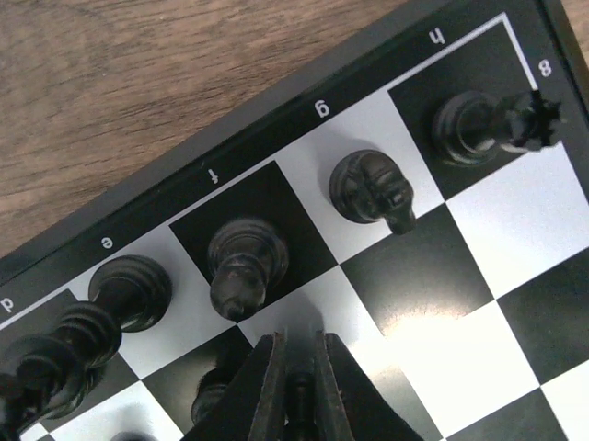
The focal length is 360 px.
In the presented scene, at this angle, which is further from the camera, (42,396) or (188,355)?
(188,355)

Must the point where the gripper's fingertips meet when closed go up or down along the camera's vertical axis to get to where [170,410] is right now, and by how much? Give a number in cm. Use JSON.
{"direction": "down", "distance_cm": 1.8}

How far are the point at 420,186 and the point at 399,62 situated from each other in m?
0.030

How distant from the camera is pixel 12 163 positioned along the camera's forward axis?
10.3cm

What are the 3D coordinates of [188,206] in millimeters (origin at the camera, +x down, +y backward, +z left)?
(-4, -90, 27)

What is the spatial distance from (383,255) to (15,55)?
114 millimetres

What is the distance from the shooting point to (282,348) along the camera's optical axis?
8.2 centimetres

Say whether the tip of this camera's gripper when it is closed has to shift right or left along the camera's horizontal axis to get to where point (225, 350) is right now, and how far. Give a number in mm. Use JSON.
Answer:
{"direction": "left", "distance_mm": 20}

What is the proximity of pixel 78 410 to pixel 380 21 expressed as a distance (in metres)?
0.130

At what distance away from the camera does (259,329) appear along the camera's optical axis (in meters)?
0.097

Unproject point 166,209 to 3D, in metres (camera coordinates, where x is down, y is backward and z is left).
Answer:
(-0.003, -0.090, 0.033)

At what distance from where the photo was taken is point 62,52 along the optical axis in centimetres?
9.8

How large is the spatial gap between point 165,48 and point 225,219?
0.051 m

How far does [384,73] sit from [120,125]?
0.074m

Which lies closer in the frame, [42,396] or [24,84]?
[42,396]

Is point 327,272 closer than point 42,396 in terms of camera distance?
No

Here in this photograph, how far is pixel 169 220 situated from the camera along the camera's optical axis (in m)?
0.090

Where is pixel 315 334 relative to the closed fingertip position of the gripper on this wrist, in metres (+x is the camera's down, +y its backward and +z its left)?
(-0.004, -0.003, -0.004)

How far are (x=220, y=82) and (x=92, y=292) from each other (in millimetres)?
64

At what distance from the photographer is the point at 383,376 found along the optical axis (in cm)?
10.1

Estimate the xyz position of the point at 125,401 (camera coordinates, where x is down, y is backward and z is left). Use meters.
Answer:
(0.050, -0.100, 0.048)

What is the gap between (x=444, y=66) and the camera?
0.086 metres

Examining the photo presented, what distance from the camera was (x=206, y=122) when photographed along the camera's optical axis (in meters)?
0.103

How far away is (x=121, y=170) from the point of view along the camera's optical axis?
0.104 m

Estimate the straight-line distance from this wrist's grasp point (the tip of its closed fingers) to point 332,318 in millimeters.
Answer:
13
